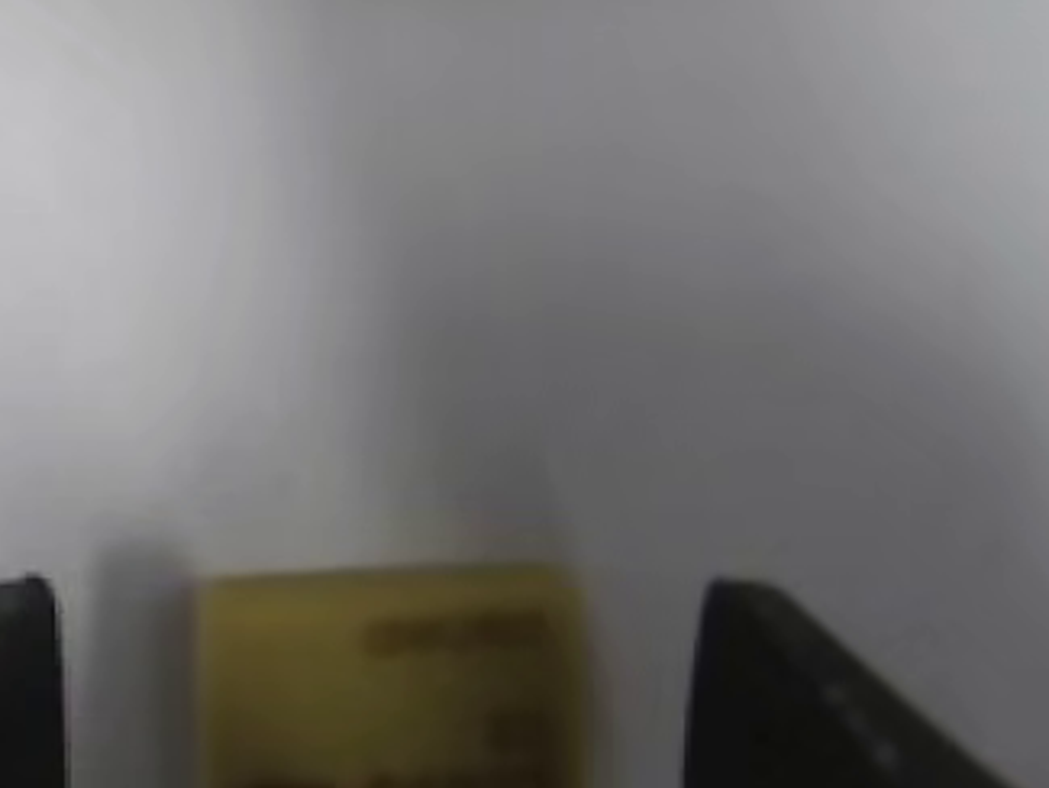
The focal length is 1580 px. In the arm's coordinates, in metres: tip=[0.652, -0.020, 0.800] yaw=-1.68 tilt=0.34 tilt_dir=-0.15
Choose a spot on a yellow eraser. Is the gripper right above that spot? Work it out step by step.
Yellow eraser: at (382, 708)
Going straight down, the gripper lands at: (364, 669)
Error right in the image ≈ 0.001 m
Error up in the image ≈ -0.003 m
Image right, in the arm's axes = (cos(yaw), sin(yaw)) = (cos(-1.68), sin(-1.68)) = (-0.109, -0.994)
Image up, in the arm's axes = (-sin(yaw), cos(yaw)) = (0.994, -0.109)
Move = error right * image right + error up * image up = 0.001 * (-0.109, -0.994) + (-0.003) * (0.994, -0.109) = (-0.003, -0.001) m
Goal = tip + move = (0.652, -0.020) + (-0.003, -0.001) = (0.649, -0.021) m
Length of the move = sqrt((-0.003)^2 + (-0.001)^2) = 0.003 m
Lined up (within 0.02 m)? 0.003 < 0.02, so yes
